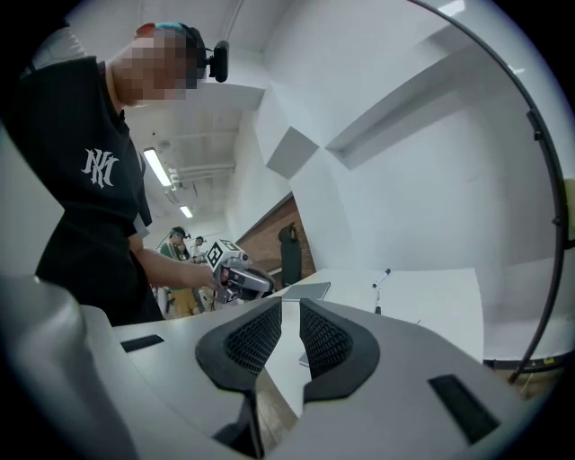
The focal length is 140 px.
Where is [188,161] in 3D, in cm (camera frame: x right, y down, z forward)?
(-216.5, -154.2, 237.2)

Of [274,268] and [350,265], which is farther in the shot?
[274,268]

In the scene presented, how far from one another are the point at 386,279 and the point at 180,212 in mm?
6121

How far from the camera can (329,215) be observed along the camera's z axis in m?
0.780

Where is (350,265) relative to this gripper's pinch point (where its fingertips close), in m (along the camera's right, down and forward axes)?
(0.364, 0.137, 0.615)

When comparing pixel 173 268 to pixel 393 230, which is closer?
pixel 173 268

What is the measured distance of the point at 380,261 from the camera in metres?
0.734

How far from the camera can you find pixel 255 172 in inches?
68.53

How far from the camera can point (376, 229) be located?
0.717 meters

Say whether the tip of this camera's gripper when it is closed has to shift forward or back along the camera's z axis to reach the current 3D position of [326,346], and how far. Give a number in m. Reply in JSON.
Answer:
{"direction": "back", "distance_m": 0.034}

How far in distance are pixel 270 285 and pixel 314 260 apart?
2.558ft

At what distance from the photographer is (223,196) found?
4283mm

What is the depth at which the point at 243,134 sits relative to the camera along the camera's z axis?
185.5 cm

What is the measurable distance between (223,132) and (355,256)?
2.670 m

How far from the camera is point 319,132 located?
689 millimetres

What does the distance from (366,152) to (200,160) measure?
3240mm

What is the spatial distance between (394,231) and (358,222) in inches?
8.32

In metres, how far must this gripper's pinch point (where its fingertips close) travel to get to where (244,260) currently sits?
0.269

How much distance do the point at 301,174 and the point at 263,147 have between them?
373 millimetres

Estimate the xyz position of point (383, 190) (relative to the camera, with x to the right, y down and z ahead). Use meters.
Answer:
(0.516, -0.228, 0.632)

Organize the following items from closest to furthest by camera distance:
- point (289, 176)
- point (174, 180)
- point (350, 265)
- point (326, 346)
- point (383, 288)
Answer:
point (326, 346), point (383, 288), point (350, 265), point (289, 176), point (174, 180)

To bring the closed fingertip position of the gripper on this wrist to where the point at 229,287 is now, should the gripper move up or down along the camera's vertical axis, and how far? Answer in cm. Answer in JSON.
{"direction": "down", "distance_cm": 7.9}

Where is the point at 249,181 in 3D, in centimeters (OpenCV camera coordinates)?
(-60.8, -79.2, 203.3)

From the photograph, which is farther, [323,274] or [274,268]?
[274,268]

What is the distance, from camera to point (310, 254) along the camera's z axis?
1.429m

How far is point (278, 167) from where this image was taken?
3.107ft

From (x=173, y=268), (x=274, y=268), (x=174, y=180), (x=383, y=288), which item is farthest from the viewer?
(x=174, y=180)
